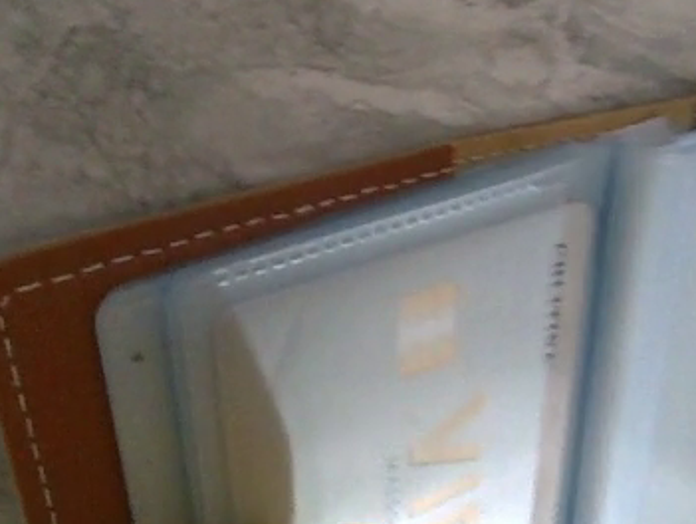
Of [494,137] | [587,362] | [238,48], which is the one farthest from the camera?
[587,362]

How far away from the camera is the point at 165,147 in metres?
0.079

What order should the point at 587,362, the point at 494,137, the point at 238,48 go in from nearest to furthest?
1. the point at 238,48
2. the point at 494,137
3. the point at 587,362

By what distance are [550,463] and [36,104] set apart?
0.093 m

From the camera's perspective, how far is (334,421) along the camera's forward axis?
0.093m

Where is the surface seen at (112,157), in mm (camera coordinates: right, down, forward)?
(-24, -10, 76)

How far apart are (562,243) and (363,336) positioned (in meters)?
0.036

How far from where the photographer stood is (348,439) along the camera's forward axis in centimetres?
9.5

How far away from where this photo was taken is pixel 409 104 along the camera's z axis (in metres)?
0.094

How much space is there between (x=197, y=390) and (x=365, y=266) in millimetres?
24

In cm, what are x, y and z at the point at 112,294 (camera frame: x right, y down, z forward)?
(-2.4, 0.3, 7.8)

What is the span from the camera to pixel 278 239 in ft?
0.283

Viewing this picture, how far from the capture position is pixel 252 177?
8.6 cm

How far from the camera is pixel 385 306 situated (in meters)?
0.095

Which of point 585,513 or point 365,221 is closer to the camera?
point 365,221

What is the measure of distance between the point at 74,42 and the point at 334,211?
0.034 meters

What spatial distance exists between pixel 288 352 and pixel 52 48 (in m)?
0.040

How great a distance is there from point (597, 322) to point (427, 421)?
0.035 m

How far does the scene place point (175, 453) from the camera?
86mm

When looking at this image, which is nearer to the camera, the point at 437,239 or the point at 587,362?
the point at 437,239

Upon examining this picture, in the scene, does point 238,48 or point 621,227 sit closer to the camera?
point 238,48

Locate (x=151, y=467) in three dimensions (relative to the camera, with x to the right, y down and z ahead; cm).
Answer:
(-2.2, 2.3, 8.5)

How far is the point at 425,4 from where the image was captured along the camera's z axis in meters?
0.090
